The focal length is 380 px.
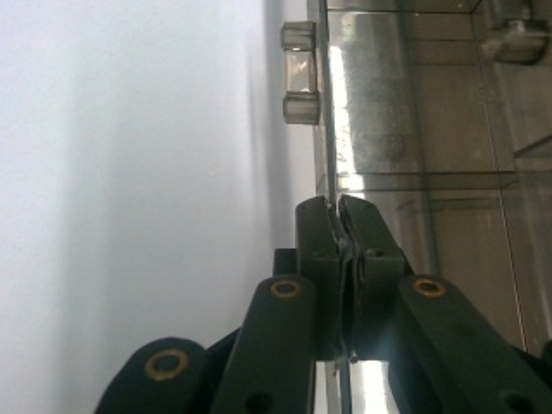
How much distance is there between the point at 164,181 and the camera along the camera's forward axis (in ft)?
0.534

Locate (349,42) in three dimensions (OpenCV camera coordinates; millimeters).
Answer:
(34, -76, 170)

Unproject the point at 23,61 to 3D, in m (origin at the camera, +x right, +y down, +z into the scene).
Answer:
(-0.109, -0.063, 0.170)

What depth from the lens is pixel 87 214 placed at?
6.25 inches

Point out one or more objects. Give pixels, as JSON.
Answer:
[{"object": "box", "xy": [454, 130]}]

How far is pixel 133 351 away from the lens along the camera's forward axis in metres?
0.149

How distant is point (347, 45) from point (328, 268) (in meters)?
0.129

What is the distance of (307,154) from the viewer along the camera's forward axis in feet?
0.553

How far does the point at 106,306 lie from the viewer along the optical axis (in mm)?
152

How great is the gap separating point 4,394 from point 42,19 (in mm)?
156

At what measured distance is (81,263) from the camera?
0.155 m

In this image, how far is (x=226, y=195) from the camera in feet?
0.535

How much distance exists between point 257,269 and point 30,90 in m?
0.125

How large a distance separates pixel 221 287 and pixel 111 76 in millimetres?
105

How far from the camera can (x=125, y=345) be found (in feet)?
0.491

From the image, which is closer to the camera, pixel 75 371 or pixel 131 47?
pixel 75 371
